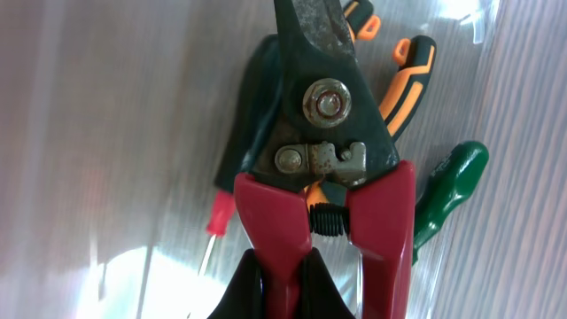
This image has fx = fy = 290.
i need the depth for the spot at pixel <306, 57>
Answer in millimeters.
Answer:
75 mm
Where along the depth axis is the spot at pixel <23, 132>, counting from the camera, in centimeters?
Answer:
13.6 cm
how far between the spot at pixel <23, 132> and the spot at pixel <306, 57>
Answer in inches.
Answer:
5.7 in
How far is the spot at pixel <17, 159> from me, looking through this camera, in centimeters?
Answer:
13.7 cm
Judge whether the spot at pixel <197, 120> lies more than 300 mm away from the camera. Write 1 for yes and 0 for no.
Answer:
0
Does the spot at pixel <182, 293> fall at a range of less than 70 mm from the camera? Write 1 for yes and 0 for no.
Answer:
0
